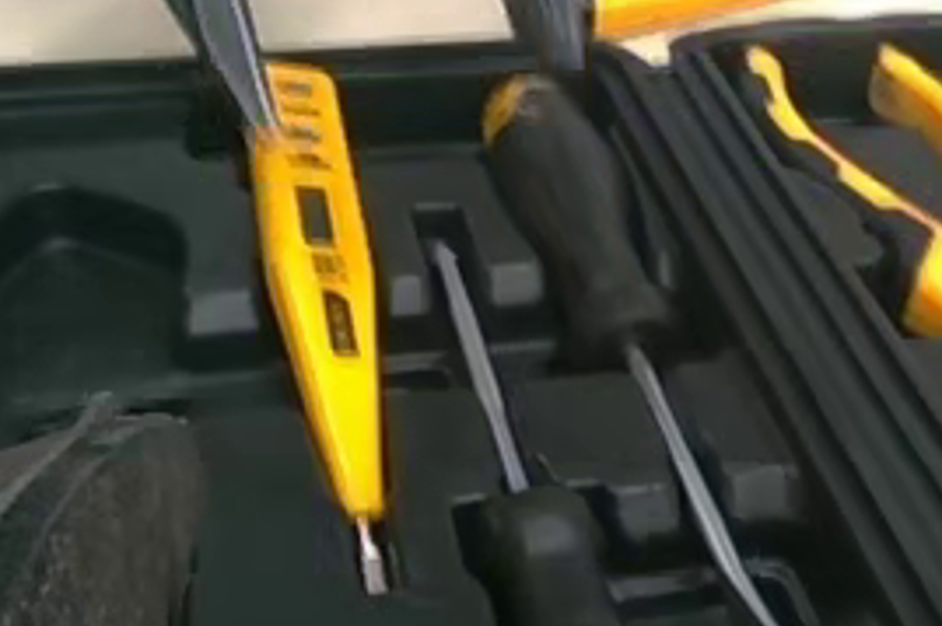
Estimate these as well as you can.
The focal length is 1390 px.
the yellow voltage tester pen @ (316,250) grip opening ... 16 millimeters
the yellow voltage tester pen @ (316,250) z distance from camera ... 246 millimeters
